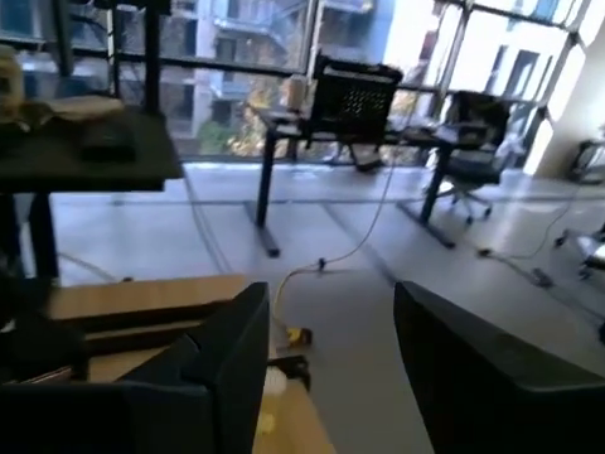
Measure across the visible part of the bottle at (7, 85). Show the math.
Actual size ≈ 16.9 cm
Opposite edges: (2, 45), (13, 121)
Size in pixels = √((13 - 2)² + (121 - 45)²) = 77 px
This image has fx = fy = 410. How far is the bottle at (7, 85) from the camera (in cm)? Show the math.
Depth = focal length × actual size / size in pixels = 410 × 16.9 / 77 = 90.0 cm
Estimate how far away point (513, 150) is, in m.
4.606
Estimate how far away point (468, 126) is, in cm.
271.0
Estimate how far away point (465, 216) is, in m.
3.509
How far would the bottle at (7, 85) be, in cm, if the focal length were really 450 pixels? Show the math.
Depth = focal length × actual size / size in pixels = 450 × 16.9 / 77 = 98.8 cm
